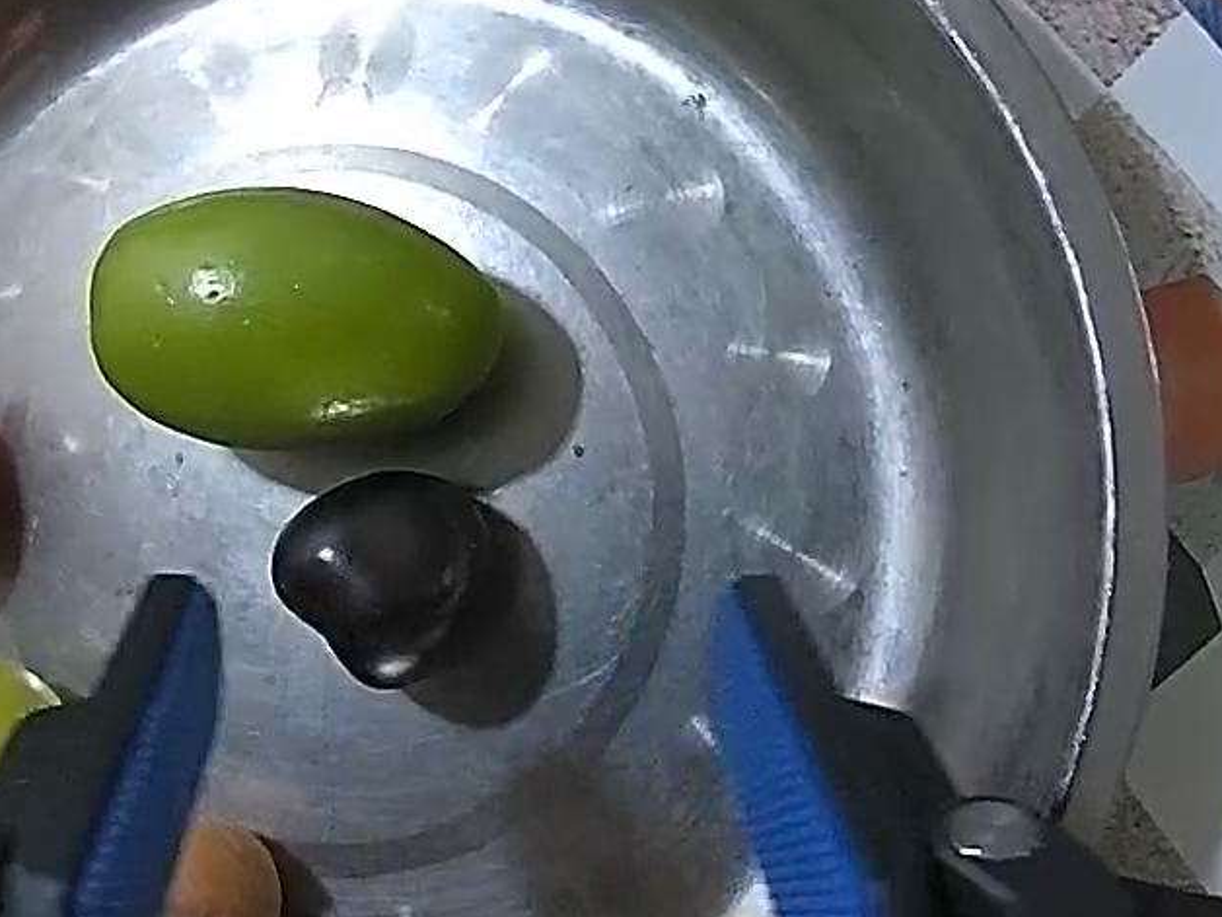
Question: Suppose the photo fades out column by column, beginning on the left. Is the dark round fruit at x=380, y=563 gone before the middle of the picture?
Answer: yes

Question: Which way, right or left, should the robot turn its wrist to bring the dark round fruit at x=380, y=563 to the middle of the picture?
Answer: left

